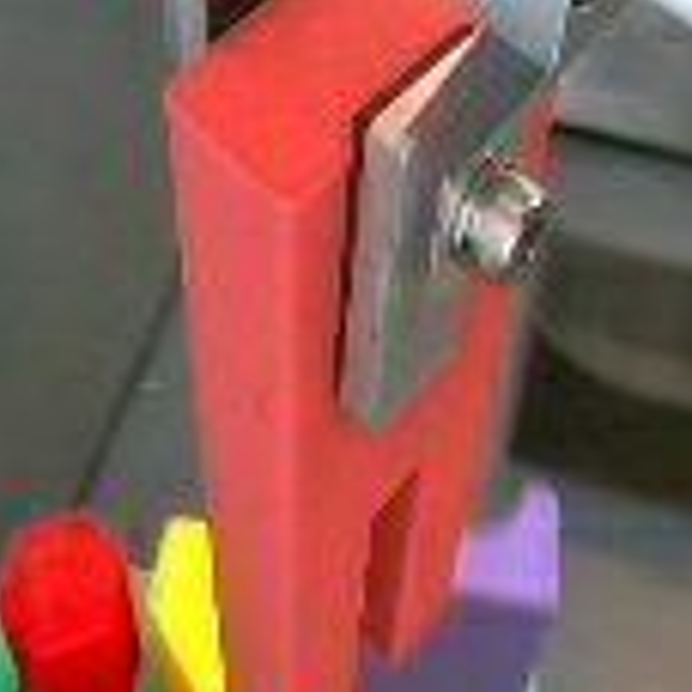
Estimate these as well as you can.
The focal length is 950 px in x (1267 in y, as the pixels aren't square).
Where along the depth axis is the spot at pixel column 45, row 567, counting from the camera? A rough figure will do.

~35 centimeters

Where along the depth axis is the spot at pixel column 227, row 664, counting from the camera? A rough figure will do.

~22 centimeters

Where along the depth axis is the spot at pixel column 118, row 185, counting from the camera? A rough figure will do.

~55 centimeters

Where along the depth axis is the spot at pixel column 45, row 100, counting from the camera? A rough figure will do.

~53 centimeters

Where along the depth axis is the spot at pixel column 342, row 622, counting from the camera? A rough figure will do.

~20 centimeters

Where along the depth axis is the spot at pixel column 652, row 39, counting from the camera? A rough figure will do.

~66 centimeters

